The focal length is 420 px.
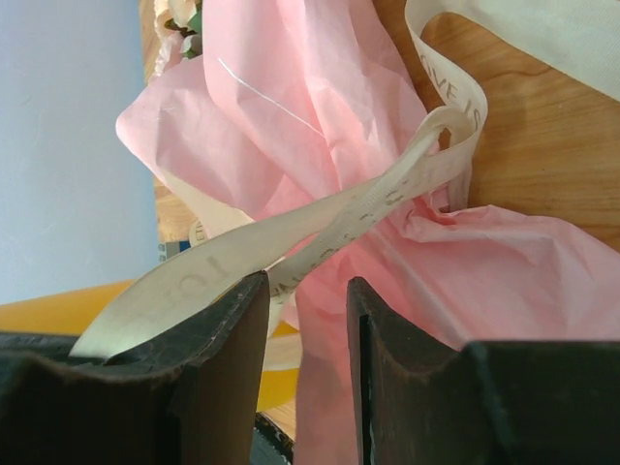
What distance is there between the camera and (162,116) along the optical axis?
28.1cm

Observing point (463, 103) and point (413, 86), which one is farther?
point (413, 86)

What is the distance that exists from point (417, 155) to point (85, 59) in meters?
0.850

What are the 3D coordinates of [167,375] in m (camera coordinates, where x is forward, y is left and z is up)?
(0.058, 0.020, -0.020)

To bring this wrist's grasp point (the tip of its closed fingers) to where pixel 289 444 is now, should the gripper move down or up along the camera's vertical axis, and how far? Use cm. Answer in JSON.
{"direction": "down", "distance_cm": 17.8}

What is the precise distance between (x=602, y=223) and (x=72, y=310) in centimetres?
28.0

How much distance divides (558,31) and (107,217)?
2.700ft

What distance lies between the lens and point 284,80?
19.6 centimetres

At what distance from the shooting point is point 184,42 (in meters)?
0.375

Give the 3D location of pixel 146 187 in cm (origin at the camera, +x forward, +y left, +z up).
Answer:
(84.5, 32.8, 9.1)

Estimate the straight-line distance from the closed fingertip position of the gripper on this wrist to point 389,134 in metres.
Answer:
0.064

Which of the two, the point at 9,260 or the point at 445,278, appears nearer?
the point at 445,278

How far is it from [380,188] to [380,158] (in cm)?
3.0

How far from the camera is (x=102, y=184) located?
805mm

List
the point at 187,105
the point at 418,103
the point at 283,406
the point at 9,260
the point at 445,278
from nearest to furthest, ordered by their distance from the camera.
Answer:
1. the point at 445,278
2. the point at 418,103
3. the point at 187,105
4. the point at 283,406
5. the point at 9,260

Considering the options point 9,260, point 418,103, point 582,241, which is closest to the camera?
point 582,241

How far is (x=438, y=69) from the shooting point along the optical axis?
0.168 metres

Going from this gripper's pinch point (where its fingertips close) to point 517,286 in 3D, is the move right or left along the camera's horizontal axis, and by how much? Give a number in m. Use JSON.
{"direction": "right", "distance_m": 0.072}

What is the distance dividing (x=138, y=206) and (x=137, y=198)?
0.017 metres

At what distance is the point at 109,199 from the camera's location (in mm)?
814

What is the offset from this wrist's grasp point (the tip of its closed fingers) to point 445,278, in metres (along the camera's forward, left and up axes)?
(0.002, -0.051, 0.000)

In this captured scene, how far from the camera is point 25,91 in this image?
0.743 meters

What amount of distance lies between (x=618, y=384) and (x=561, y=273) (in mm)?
116

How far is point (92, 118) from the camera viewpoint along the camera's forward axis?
795mm

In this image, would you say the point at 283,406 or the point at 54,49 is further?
the point at 54,49

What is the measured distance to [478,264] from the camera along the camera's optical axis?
147 millimetres

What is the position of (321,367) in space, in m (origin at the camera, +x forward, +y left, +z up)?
(0.170, -0.005, -0.055)
